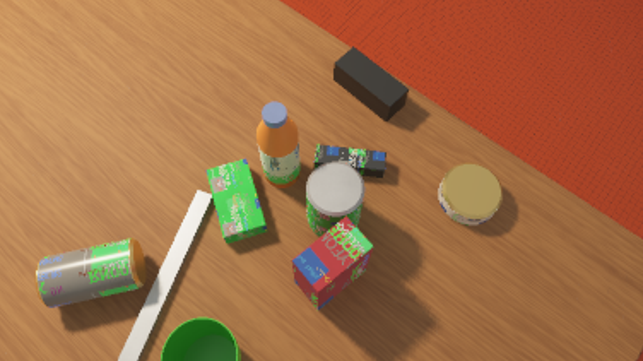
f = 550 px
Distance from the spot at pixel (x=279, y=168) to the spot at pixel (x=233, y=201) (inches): 3.3
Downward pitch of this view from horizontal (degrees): 67
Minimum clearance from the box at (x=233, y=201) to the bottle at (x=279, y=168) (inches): 0.7
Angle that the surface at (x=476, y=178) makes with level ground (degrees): 0
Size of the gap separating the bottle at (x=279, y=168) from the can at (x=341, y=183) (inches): 1.5
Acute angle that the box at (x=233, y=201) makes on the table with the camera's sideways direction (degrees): 72
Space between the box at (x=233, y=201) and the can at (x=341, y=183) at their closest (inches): 2.3
